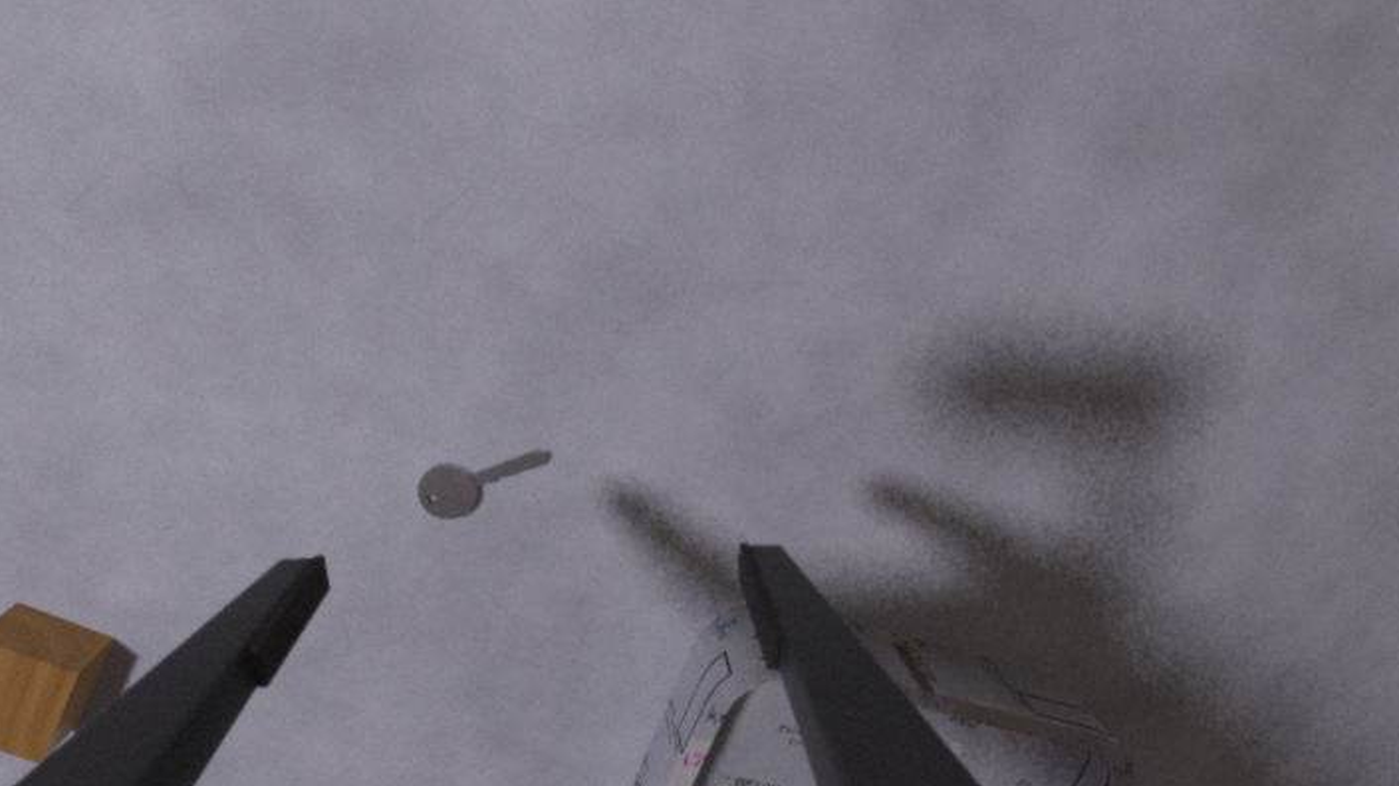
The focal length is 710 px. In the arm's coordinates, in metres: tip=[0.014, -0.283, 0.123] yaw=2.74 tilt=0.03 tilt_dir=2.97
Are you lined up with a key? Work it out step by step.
Key: at (465, 483)
Where the gripper would land: (557, 383)
Offset right in the image ≈ -0.036 m
Offset up in the image ≈ -0.037 m
Image right, in the arm's axes = (cos(yaw), sin(yaw)) = (cos(2.74), sin(2.74)) = (-0.920, 0.391)
Image up, in the arm's axes = (-sin(yaw), cos(yaw)) = (-0.391, -0.920)
Move = offset right × image right + offset up × image up = -0.036 × (-0.920, 0.391) + (-0.037) × (-0.391, -0.920) = (0.048, 0.020) m
Target = tip + move = (0.014, -0.283) + (0.048, 0.020) = (0.062, -0.263) m
Distance to move = √(0.048² + 0.020²) = 0.052 m
Lined up (within 0.02 m)? 0.052 ≥ 0.02, so no
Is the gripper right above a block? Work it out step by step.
Block: at (24, 683)
Where the gripper would land: (557, 383)
Offset right in the image ≈ -0.198 m
Offset up in the image ≈ -0.102 m
Image right, in the arm's axes = (cos(yaw), sin(yaw)) = (cos(2.74), sin(2.74)) = (-0.920, 0.391)
Image up, in the arm's axes = (-sin(yaw), cos(yaw)) = (-0.391, -0.920)
Move = offset right × image right + offset up × image up = -0.198 × (-0.920, 0.391) + (-0.102) × (-0.391, -0.920) = (0.222, 0.016) m
Target = tip + move = (0.014, -0.283) + (0.222, 0.016) = (0.236, -0.267) m
Distance to move = √(0.222² + 0.016²) = 0.223 m
Lined up (within 0.02 m)? 0.223 ≥ 0.02, so no
